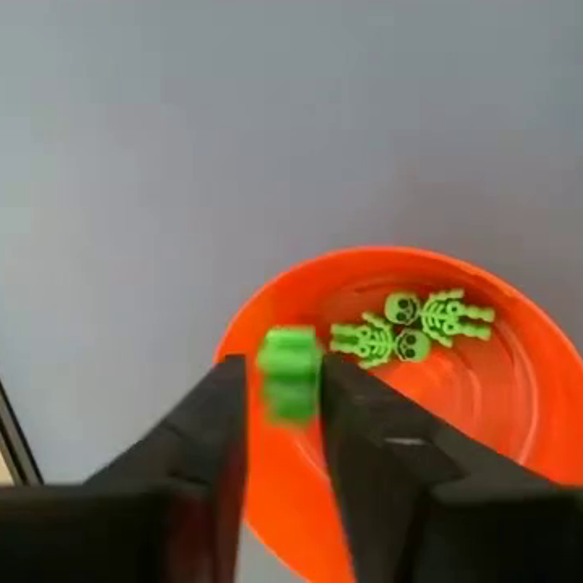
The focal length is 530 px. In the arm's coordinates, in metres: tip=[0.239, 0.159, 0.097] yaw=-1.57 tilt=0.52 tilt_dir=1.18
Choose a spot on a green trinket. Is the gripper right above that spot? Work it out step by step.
Green trinket: pixel (287, 373)
Spot straight below the gripper: (294, 372)
Gap right in the picture: about -0.002 m
Gap up in the picture: about 0.000 m
Picture right, in the arm's axes = (cos(yaw), sin(yaw)) = (cos(-1.57), sin(-1.57)) = (0.001, -1.000)
Picture up, in the arm's axes = (-sin(yaw), cos(yaw)) = (1.000, 0.001)
Move = gap right * picture right + gap up * picture up = -0.002 * (0.001, -1.000) + 0.000 * (1.000, 0.001) = (0.000, 0.002) m
Goal = tip + move = (0.239, 0.159) + (0.000, 0.002) = (0.239, 0.161) m
Length of the move = sqrt(0.000^2 + 0.002^2) = 0.002 m
Lined up (within 0.02 m)? 0.002 < 0.02, so yes
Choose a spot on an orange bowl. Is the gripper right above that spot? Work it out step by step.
Orange bowl: pixel (530, 389)
Spot straight below the gripper: (294, 372)
Gap right in the picture: about 0.049 m
Gap up in the picture: about -0.025 m
Picture right, in the arm's axes = (cos(yaw), sin(yaw)) = (cos(-1.57), sin(-1.57)) = (0.001, -1.000)
Picture up, in the arm's axes = (-sin(yaw), cos(yaw)) = (1.000, 0.001)
Move = gap right * picture right + gap up * picture up = 0.049 * (0.001, -1.000) + (-0.025) * (1.000, 0.001) = (-0.025, -0.049) m
Goal = tip + move = (0.239, 0.159) + (-0.025, -0.049) = (0.214, 0.110) m
Length of the move = sqrt((-0.025)^2 + (-0.049)^2) = 0.055 m
Lined up (within 0.02 m)? 0.055 >= 0.02, so no
